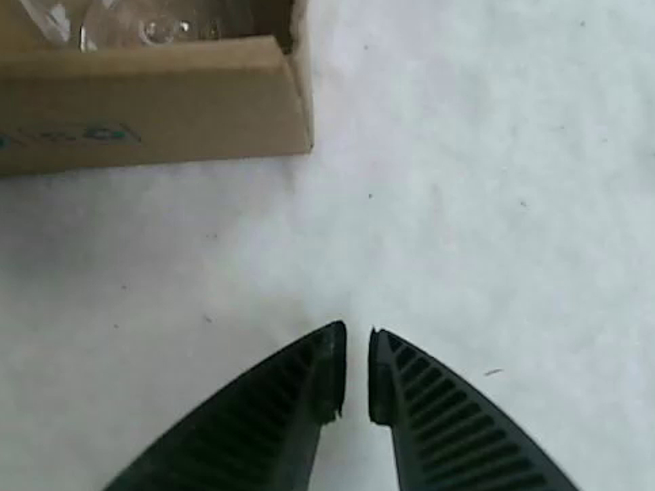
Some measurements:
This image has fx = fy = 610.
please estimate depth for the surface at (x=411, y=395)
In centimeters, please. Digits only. 11.3
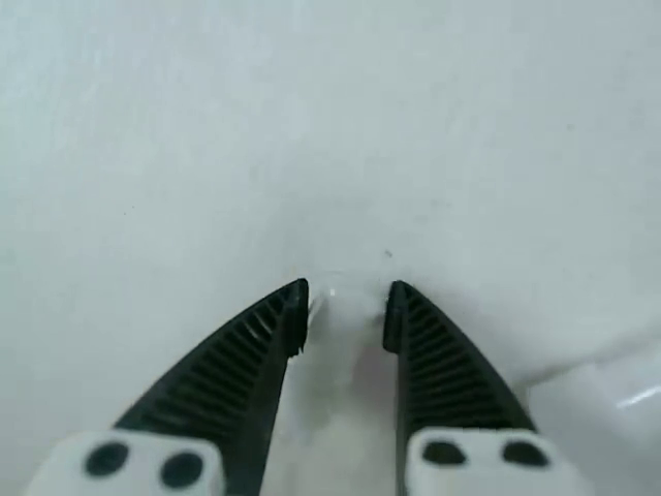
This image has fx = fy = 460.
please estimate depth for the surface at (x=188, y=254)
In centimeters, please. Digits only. 15.3
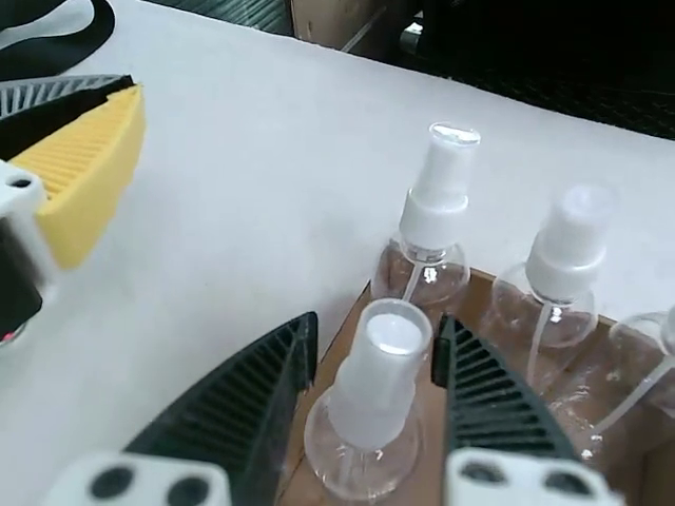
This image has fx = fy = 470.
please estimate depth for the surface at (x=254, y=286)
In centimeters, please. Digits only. 30.0
